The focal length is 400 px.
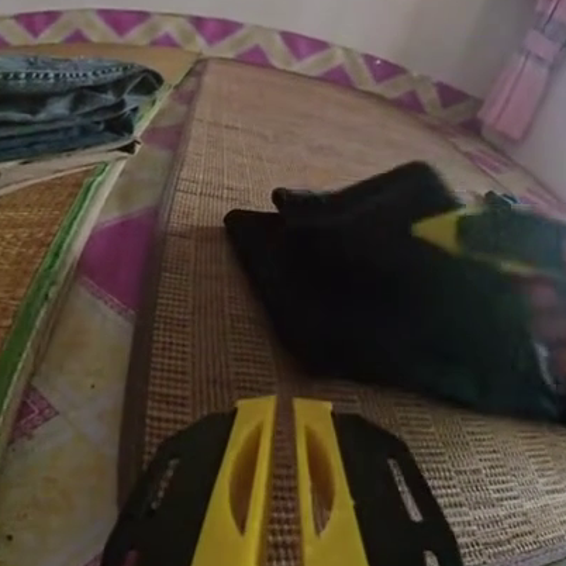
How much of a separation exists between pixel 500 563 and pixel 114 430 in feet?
0.96

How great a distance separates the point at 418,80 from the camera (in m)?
1.84

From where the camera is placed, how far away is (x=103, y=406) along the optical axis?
0.25 meters

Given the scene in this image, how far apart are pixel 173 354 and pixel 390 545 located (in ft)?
0.81

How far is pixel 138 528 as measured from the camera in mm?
68

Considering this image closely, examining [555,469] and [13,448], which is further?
[555,469]

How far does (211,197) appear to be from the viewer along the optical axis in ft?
1.66

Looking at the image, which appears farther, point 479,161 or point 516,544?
point 479,161

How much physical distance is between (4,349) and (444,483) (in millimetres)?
338

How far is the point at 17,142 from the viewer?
1.335 feet

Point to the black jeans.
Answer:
(392, 299)

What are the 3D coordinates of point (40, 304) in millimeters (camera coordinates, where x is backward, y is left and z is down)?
(-286, 190, 7)

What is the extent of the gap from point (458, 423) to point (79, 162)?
0.51m

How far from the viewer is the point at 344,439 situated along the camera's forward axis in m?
0.10

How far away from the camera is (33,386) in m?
0.25

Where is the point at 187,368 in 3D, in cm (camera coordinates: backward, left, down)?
(-28.3, 7.0, 6.0)

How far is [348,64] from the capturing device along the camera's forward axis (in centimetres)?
175.7

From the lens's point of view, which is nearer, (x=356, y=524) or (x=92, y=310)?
(x=356, y=524)
